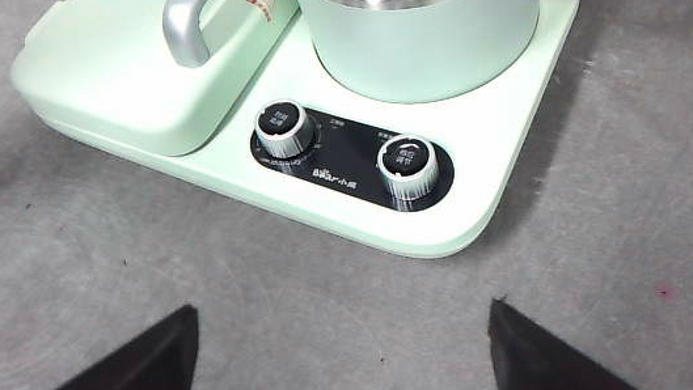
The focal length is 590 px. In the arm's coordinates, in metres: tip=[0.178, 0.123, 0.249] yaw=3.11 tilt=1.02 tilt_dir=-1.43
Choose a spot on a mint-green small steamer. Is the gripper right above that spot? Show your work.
Mint-green small steamer: pixel (430, 39)
Going straight down, the gripper lands: below the picture
Gap right in the picture ≈ 0.020 m
Gap up in the picture ≈ 0.209 m
Picture right, in the arm's axes = (cos(yaw), sin(yaw)) = (cos(3.11), sin(3.11)) = (-1.000, 0.032)
Picture up, in the arm's axes = (-sin(yaw), cos(yaw)) = (-0.032, -1.000)
Move = gap right * picture right + gap up * picture up = 0.020 * (-1.000, 0.032) + 0.209 * (-0.032, -1.000) = (-0.027, -0.208) m
Goal = tip + move = (0.178, 0.123) + (-0.027, -0.208) = (0.151, -0.085) m
Length of the move = sqrt((-0.027)^2 + (-0.208)^2) = 0.210 m
Lined up (within 0.02 m)? 0.210 >= 0.02, so no
